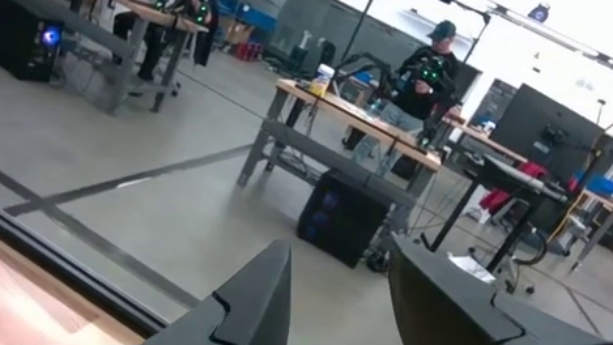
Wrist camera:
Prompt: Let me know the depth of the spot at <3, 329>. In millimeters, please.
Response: 387

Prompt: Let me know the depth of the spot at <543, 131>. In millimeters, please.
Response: 2882

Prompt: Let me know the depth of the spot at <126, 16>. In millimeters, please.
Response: 3399

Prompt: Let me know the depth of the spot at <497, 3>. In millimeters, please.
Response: 4153

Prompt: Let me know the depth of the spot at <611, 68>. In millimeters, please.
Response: 4075

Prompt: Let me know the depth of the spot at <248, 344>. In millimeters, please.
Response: 59

